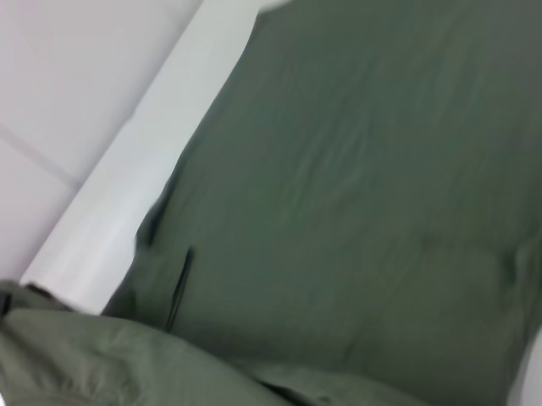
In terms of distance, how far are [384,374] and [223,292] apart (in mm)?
198

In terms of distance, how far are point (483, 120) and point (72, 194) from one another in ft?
2.582

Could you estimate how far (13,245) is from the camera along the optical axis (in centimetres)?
90.2

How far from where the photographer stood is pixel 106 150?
972 millimetres

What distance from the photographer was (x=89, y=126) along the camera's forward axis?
38.25 inches

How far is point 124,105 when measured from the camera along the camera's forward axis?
39.95 inches

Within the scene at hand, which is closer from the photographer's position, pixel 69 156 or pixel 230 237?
pixel 230 237

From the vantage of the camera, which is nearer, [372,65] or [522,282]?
[522,282]

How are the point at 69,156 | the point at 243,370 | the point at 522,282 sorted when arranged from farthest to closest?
the point at 69,156, the point at 243,370, the point at 522,282

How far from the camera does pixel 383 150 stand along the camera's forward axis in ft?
1.434

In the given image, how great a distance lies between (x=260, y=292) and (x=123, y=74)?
713mm

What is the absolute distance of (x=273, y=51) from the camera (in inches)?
27.93

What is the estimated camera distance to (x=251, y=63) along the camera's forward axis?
2.417ft

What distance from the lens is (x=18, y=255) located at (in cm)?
90.7

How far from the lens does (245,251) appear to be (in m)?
0.490

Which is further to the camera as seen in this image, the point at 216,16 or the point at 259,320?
the point at 216,16

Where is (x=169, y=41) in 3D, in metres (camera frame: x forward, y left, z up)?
(1.067, 0.220, 0.336)

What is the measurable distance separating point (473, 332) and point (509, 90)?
0.186 meters

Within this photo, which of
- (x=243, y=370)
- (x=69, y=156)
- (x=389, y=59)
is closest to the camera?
(x=243, y=370)

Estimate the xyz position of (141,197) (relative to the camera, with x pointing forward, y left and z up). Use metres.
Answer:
(0.739, 0.193, 0.010)

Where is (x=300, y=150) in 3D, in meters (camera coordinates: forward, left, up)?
(0.524, -0.024, 0.055)

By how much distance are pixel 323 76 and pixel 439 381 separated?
377 mm

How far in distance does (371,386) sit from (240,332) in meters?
0.143
